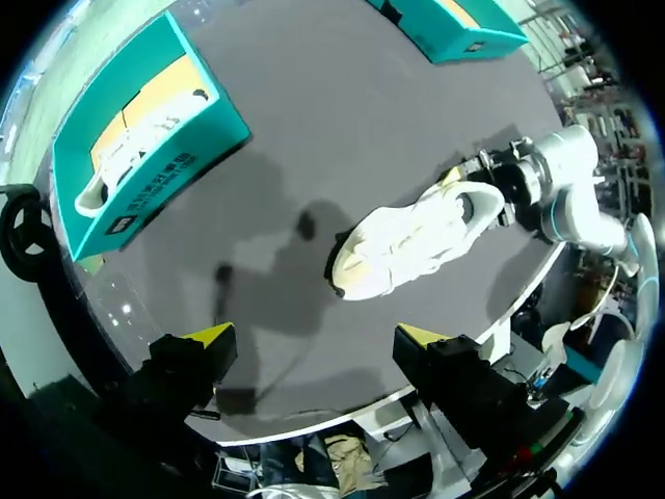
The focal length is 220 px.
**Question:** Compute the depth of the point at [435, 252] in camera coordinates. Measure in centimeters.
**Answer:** Its depth is about 26.8 cm.

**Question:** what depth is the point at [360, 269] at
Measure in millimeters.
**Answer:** Depth: 291 mm.

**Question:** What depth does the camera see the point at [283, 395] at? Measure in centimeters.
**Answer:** About 40.6 cm from the camera.

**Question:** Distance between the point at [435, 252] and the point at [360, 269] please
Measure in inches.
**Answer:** I'd say 4.2 in.

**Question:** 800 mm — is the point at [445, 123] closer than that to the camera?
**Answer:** Yes.

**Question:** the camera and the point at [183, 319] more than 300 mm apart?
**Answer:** Yes.

